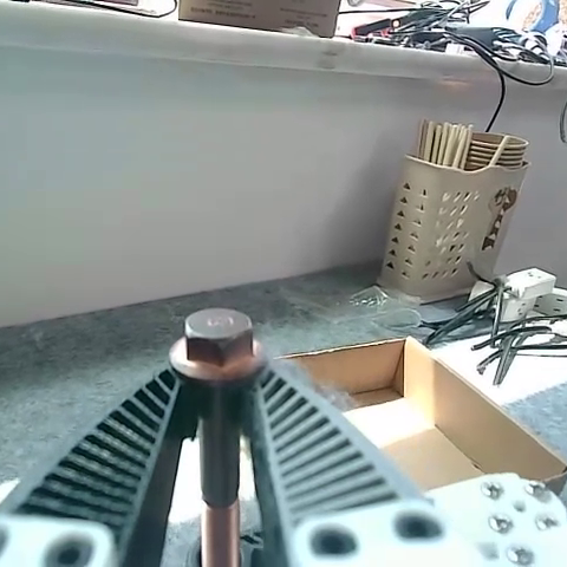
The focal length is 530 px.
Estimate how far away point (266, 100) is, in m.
0.54
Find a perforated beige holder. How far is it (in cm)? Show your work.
Location: (451, 213)
Edge pixels: (429, 300), (464, 172)
Size in pixels = √((464 - 429)² + (300 - 172)²) = 133 px
Actual size ≈ 15.0 cm
Distance = focal length · actual size / size in pixels = 530 · 15.0 / 133 = 59.8 cm
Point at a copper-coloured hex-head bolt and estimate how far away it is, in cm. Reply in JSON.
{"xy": [217, 349], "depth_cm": 11.9}
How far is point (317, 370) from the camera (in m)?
0.41
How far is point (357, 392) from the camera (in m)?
0.44
